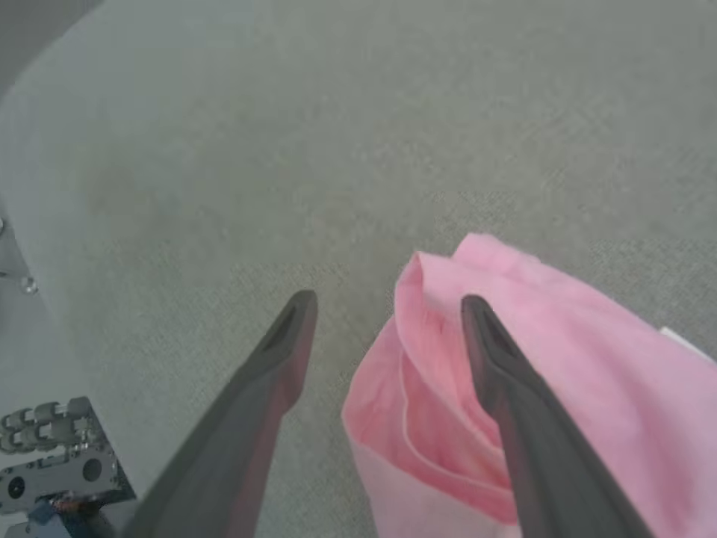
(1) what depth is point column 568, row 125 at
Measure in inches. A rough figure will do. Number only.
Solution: 8
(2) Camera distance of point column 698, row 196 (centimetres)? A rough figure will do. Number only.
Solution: 18
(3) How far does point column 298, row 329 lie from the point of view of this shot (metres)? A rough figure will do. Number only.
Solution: 0.09
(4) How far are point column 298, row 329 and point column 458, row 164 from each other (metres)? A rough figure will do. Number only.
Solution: 0.16
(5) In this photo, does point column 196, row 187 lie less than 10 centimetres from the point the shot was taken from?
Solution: No
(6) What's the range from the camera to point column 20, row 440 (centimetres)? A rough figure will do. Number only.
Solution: 46
